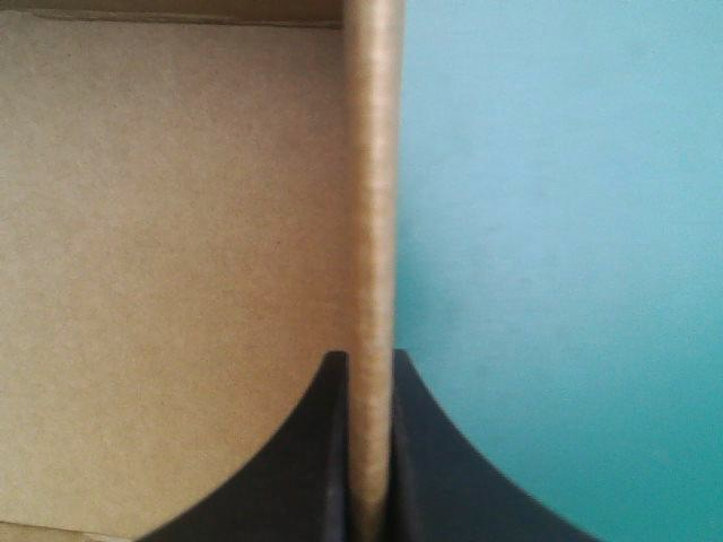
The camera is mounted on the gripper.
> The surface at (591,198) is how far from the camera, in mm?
248 mm
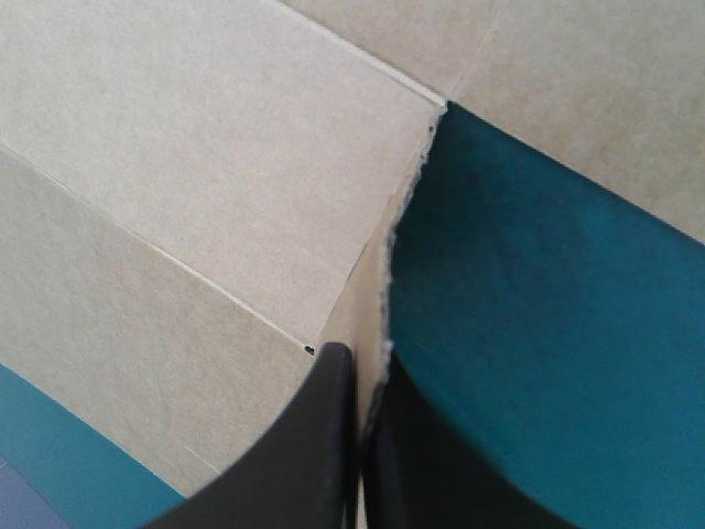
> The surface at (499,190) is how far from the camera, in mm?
151 mm
